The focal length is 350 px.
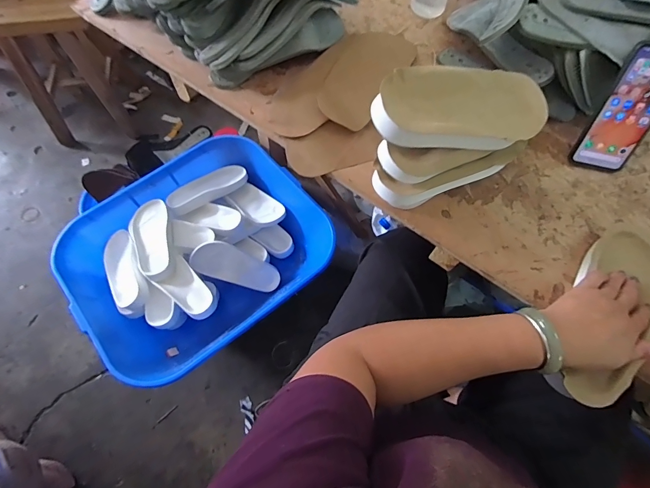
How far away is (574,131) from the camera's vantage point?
1.867ft

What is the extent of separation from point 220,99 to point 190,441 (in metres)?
0.94

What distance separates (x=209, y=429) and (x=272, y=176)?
30.35 inches

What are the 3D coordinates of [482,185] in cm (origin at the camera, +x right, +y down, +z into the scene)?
(23.4, -8.7, 52.1)

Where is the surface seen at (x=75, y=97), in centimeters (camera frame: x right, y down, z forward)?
(-104.1, -61.1, 146.4)

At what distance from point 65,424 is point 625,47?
1502mm

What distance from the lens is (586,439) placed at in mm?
504

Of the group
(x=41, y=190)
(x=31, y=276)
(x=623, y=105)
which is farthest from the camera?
(x=41, y=190)

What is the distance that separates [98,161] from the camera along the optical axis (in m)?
1.37

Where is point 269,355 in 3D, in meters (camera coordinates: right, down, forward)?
(-0.174, 0.352, 1.096)

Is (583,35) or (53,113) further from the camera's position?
(53,113)

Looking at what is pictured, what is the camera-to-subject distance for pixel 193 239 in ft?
3.07

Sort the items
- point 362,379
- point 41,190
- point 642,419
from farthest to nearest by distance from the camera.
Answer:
point 41,190, point 642,419, point 362,379

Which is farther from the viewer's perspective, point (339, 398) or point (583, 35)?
point (583, 35)

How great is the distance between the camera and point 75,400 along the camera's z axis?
105.2 centimetres

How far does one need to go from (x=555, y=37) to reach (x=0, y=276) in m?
1.63

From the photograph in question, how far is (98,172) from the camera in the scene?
104.8 centimetres

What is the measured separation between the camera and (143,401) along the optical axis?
1.02m

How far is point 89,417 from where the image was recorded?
1026 mm

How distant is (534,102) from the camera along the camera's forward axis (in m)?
0.46

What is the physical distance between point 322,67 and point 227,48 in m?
0.15

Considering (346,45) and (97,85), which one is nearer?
(346,45)

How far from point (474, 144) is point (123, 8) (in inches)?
24.28
